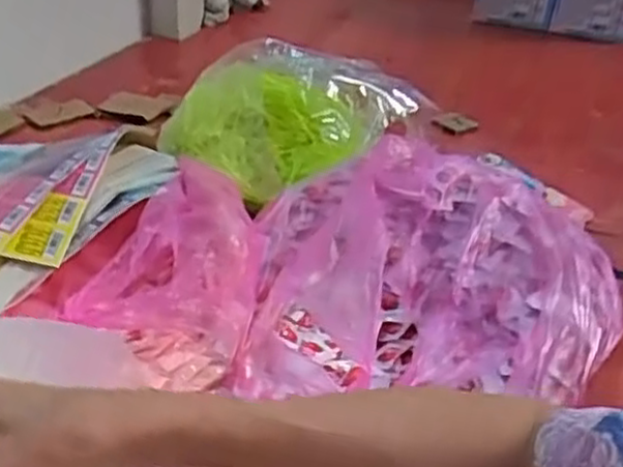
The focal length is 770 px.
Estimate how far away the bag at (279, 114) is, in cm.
80.4
